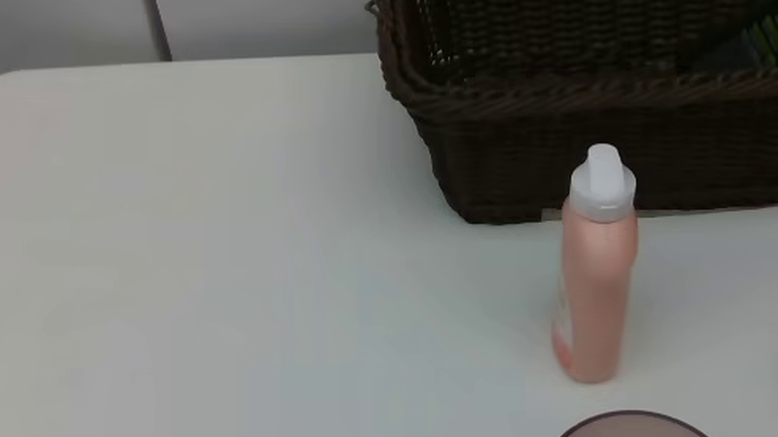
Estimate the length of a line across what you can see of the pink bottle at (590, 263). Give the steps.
True size ≈ 3.1 cm
Endpoints: (563, 261), (632, 267)
Apparent size = √((632 − 563)² + (267 − 261)²) = 69 px
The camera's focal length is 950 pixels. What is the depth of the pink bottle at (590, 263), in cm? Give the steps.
Distance = focal length × true size / apparent size = 950 × 3.1 / 69 = 42.7 cm
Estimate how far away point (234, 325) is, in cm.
49.4
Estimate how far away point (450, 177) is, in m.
0.515
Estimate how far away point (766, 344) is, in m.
0.489
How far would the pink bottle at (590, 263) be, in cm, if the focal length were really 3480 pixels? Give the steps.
Distance = focal length × true size / apparent size = 3480 × 3.1 / 69 = 156.3 cm
